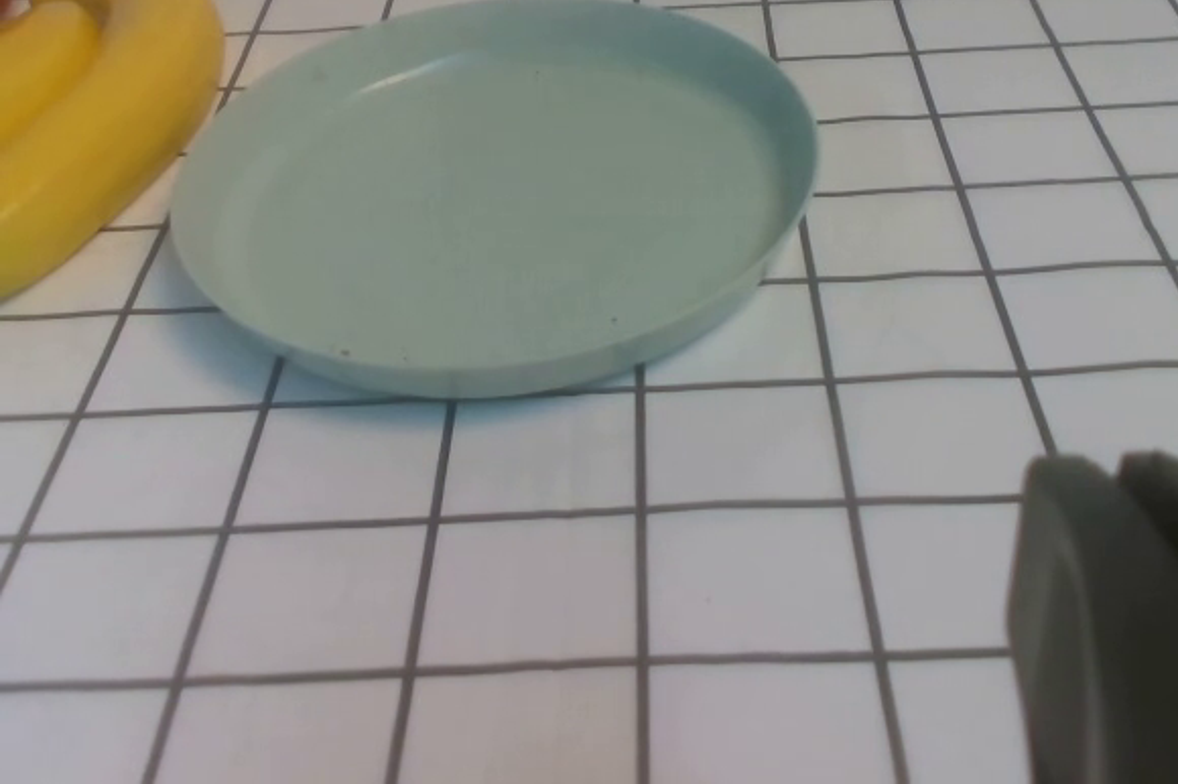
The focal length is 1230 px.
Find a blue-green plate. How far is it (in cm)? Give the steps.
Position in the image: (484, 200)
Edge pixels: (172, 221), (813, 176)
Size in pixels = √((813 − 172)² + (221 − 176)²) = 643 px
Physical size ≈ 19.3 cm
Depth = focal length × physical size / size in pixels = 1230 × 19.3 / 643 = 36.9 cm
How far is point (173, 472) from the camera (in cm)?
31.6
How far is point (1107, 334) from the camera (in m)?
0.340
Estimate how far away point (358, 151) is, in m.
0.421
